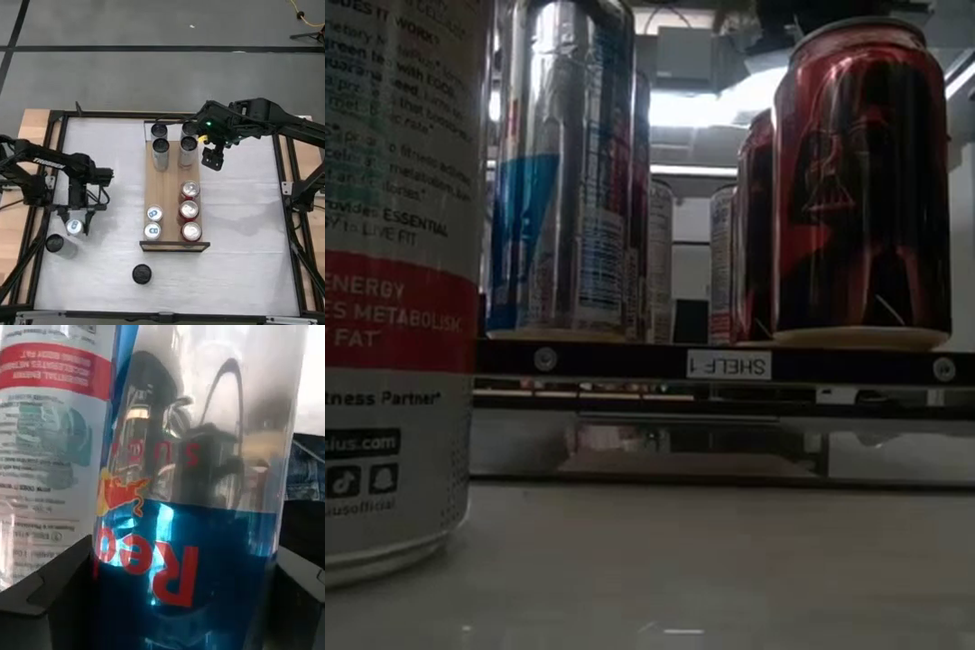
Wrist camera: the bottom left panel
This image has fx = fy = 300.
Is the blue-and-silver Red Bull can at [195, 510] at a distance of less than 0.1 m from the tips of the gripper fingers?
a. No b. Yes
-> b. Yes
